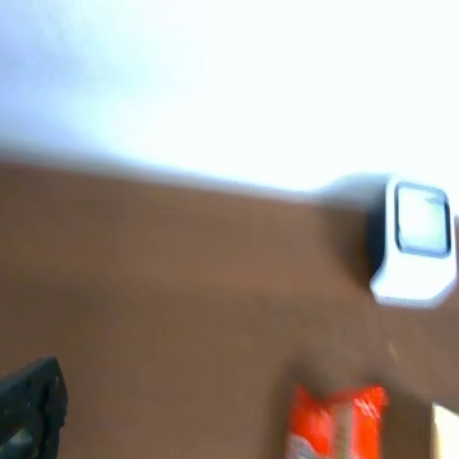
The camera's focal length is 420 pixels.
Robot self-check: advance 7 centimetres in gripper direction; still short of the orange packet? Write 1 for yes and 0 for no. 1
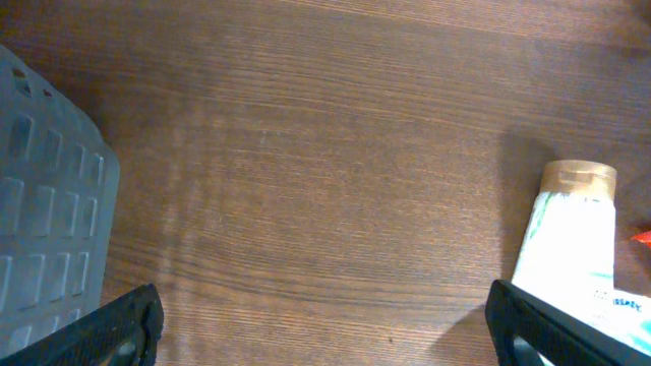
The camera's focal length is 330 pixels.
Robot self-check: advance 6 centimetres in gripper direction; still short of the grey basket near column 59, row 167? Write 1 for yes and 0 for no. 1
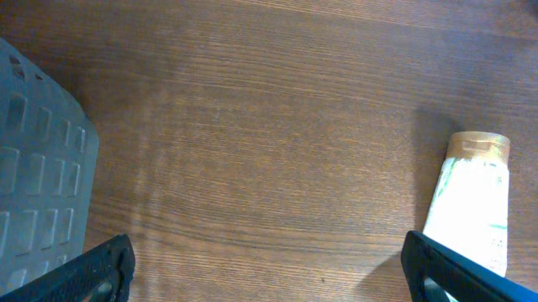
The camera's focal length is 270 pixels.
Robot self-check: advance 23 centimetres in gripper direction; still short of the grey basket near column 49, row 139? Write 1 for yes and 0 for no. 0
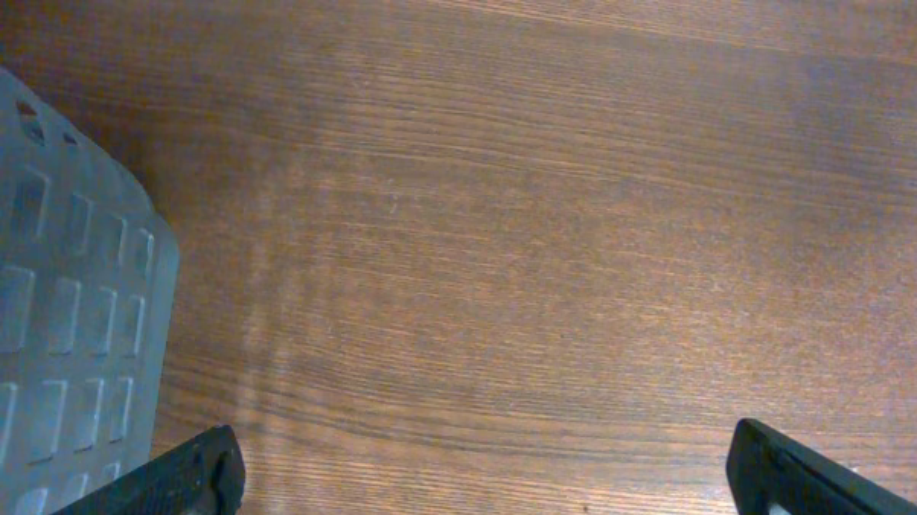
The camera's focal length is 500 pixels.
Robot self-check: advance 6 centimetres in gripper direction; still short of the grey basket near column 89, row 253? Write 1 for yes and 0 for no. 1
